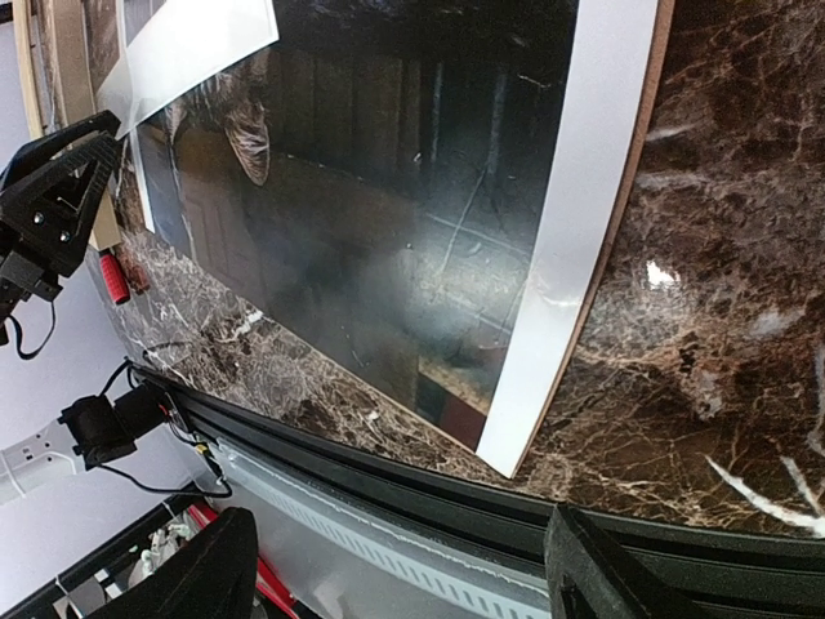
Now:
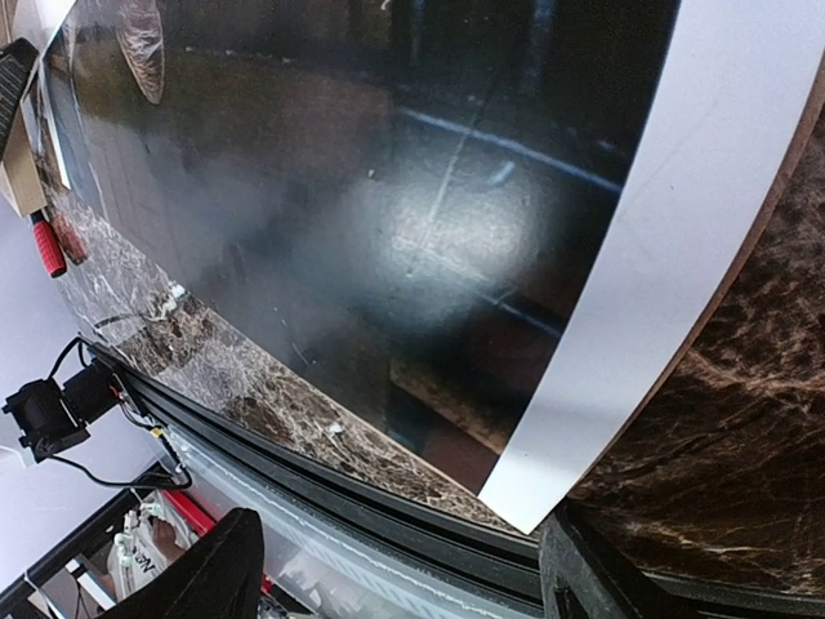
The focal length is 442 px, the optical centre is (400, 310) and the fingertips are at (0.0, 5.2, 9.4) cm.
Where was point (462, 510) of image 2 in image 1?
[461, 471]
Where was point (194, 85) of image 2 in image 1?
[292, 179]
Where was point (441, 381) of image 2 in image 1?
[449, 368]
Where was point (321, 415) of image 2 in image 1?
[363, 406]
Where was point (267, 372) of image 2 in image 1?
[324, 376]
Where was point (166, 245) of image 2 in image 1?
[254, 283]
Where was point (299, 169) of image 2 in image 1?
[363, 239]
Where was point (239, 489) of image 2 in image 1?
[280, 489]
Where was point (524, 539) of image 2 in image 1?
[508, 491]
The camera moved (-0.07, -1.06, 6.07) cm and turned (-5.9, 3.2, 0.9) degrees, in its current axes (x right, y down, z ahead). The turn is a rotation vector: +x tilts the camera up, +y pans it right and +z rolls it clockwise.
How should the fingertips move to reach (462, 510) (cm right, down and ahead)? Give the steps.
Match in image 1: (461, 471)
Lens distortion: significant, but it mostly cancels in the depth
Corrected for the turn = (461, 471) rotated by (5.9, -3.2, -0.9) degrees = (437, 420)
Parallax in y = 420 - 510 = -90 px
Pixels from centre = 420 - 310 = 110 px
Depth = (focal length × move down - pixels from centre × move ahead) / parallax = (442 × (-1.06) - 110 × 6.07) / (-90) = (-468.52 - 667.7) / (-90) = -1136.22 / (-90) = 12.6 cm
Right of the camera ≈ 1.9 cm
Down from the camera ≈ 6.2 cm
From the fingertips = (right, down, depth) - fingertips = (1.9, 6.2, 12.6) - (0.0, 5.2, 9.4) = (1.9, 1.0, 3.2) cm
Between the fingers? no
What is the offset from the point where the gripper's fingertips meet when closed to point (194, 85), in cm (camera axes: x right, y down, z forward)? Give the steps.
Match in image 1: (292, 179)
Lens distortion: too large to triangulate
Depth by eye ≈ 8.7 cm
Right of the camera ≈ -4.9 cm
Down from the camera ≈ -5.3 cm
From the fingertips = (right, down, depth) - fingertips = (-4.9, -5.3, 8.7) - (0.0, 5.2, 9.4) = (-4.9, -10.5, -0.7) cm
Between the fingers? no
